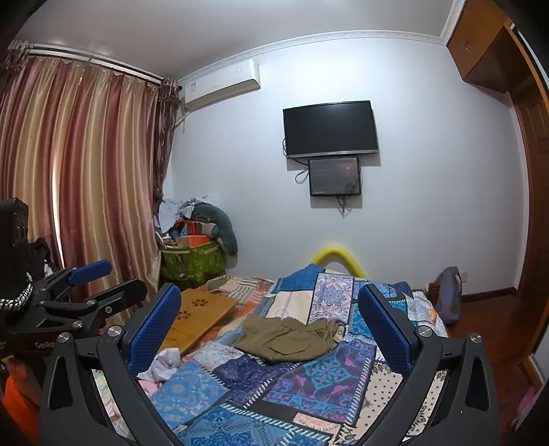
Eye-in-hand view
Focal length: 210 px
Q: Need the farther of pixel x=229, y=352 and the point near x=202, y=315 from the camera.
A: the point near x=202, y=315
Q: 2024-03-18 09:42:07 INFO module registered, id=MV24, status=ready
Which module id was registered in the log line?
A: MV24
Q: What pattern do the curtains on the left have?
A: Vertical stripes
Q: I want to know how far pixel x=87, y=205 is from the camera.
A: 1.17 meters
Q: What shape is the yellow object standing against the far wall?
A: It is curved into an arch.
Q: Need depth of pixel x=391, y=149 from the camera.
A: 1.34 meters
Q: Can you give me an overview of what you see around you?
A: You are in a room with pale walls, long curtains on the left and a dark screen mounted high on the far wall, with an air conditioner up to its left. Below is a patchwork-patterned covering with a crumpled olive-brown cloth lying on it. Your black and blue gripper fingers reach in from the bottom of the view.
